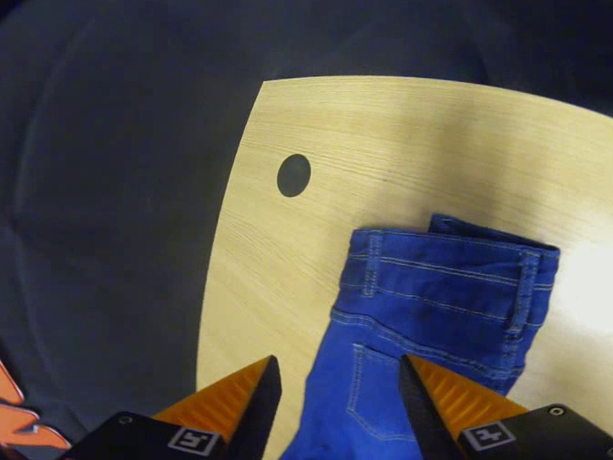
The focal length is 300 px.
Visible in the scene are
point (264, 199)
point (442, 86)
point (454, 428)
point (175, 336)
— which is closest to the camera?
point (454, 428)

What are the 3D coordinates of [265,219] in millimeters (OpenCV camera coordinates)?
(-54, -15, 381)

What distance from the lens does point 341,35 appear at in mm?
383

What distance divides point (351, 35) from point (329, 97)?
0.20m

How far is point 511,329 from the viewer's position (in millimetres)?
161

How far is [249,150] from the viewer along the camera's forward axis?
42.3cm

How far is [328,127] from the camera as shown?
32.2 cm

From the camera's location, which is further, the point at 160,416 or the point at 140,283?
the point at 140,283

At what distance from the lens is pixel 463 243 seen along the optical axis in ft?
0.66

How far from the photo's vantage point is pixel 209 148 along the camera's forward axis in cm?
39.3

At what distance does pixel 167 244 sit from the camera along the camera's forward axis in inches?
15.22

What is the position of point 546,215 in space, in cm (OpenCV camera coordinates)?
(18.4, -1.5, 16.8)

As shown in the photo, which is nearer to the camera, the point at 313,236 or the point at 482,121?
the point at 482,121

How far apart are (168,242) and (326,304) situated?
0.25m

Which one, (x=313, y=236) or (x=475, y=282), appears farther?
(x=313, y=236)

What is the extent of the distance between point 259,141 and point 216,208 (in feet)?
0.45

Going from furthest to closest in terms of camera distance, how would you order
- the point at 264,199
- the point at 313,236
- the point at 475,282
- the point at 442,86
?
the point at 264,199 > the point at 313,236 > the point at 442,86 > the point at 475,282

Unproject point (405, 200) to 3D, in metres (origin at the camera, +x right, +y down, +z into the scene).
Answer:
(0.090, -0.031, 0.253)

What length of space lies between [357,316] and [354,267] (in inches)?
2.09

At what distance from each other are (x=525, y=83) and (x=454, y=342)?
0.61 metres

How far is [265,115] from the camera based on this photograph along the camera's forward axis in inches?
15.93

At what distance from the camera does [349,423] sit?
0.26m

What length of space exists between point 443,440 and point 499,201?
20.3 centimetres
